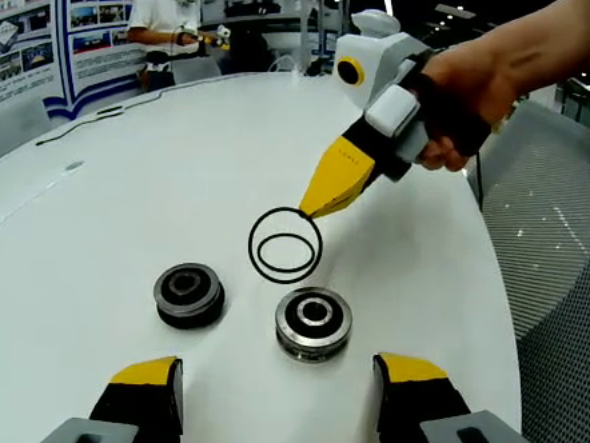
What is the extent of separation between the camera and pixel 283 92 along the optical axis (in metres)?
0.850

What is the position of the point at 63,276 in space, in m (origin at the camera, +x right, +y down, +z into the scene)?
(-0.189, 0.045, 0.170)

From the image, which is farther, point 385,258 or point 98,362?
point 385,258

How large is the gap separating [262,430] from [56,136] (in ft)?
2.893

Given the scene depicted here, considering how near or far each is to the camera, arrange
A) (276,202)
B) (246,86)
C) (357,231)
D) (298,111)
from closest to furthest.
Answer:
(357,231), (276,202), (298,111), (246,86)

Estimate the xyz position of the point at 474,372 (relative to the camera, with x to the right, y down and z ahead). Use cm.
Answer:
(10.9, 8.8, 12.5)

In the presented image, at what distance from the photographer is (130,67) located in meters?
1.941

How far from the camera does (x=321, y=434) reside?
104 mm

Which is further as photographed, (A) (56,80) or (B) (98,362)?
(A) (56,80)

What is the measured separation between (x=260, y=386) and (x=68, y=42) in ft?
8.186

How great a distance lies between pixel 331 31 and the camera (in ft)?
9.447

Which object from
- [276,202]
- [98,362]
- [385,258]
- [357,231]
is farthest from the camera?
[276,202]

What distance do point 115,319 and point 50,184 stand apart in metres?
0.331

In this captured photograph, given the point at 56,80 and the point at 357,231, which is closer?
the point at 357,231

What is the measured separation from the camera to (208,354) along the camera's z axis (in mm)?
137

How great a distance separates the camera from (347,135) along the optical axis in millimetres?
159

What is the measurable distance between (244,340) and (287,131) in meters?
0.398

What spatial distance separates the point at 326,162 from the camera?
0.514 ft

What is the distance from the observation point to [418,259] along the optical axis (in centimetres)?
21.0

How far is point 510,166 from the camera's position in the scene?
0.293m

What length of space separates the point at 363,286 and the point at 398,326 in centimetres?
3.9

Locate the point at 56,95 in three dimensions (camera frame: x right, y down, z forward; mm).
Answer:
(-1760, -977, 1387)

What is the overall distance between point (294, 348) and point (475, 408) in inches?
4.41
